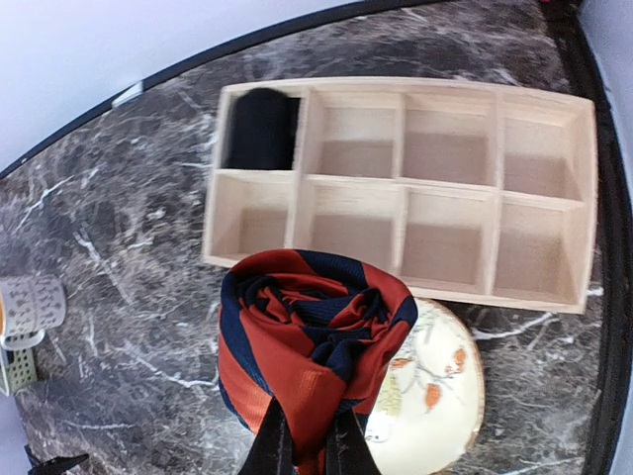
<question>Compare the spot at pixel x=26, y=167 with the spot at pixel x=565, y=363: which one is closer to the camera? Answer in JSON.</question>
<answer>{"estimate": "spot at pixel x=565, y=363"}</answer>
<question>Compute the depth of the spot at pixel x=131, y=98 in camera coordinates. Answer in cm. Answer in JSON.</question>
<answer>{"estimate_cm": 39.6}</answer>
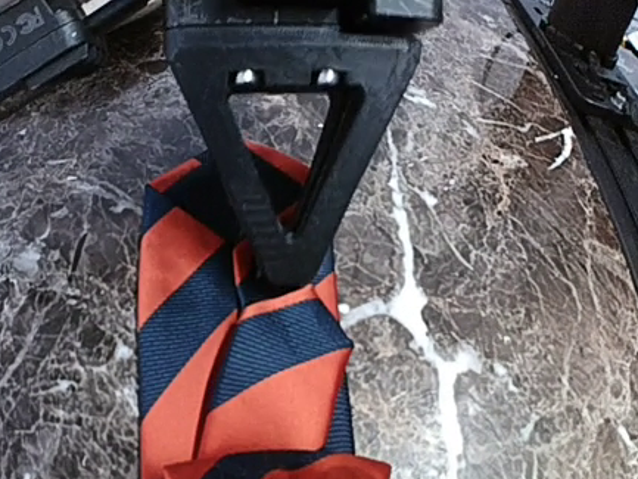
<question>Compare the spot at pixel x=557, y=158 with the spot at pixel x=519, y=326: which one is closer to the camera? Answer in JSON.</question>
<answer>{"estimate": "spot at pixel x=519, y=326"}</answer>
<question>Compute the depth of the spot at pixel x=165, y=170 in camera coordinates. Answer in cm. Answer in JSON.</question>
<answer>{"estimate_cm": 19.4}</answer>
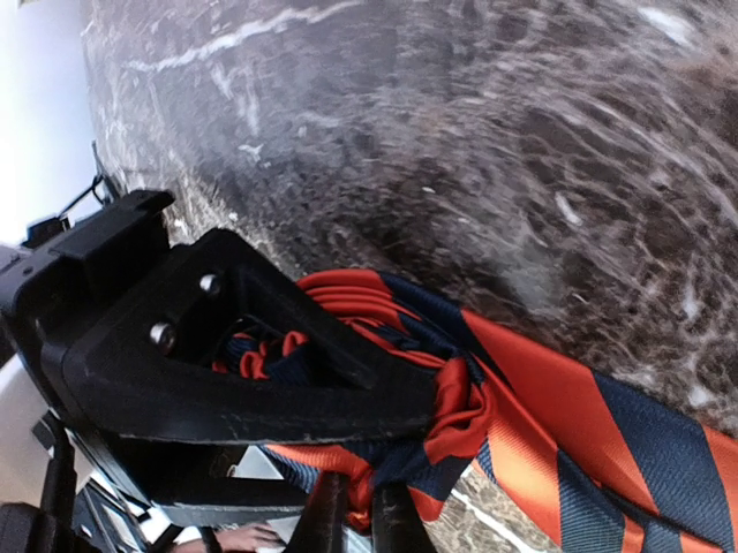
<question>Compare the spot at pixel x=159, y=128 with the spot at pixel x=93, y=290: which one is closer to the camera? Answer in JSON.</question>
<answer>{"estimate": "spot at pixel x=93, y=290"}</answer>
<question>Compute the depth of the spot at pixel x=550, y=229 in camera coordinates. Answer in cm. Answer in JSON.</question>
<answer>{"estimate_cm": 7.4}</answer>
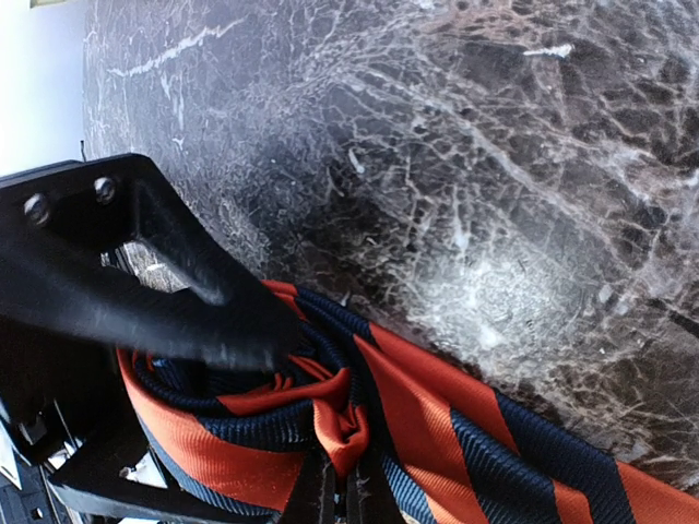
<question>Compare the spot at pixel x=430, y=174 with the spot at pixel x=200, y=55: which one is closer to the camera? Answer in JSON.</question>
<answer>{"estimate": "spot at pixel x=430, y=174"}</answer>
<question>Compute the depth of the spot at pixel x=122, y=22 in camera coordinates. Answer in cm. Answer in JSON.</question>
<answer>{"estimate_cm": 22.1}</answer>
